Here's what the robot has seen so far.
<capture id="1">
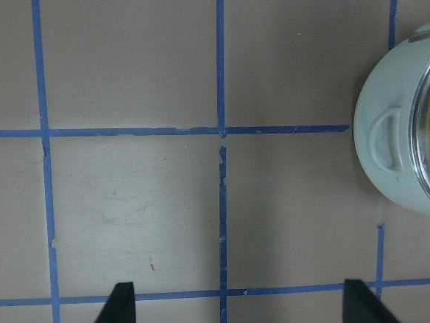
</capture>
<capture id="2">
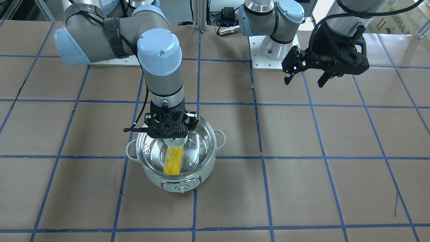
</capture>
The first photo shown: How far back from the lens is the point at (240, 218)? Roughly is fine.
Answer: Roughly 49 centimeters.
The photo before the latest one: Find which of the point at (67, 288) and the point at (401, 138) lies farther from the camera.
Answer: The point at (67, 288).
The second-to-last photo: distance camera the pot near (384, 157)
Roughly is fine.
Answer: Roughly 39 centimeters.
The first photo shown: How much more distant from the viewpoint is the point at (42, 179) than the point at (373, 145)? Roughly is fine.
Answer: Roughly 6 centimeters.
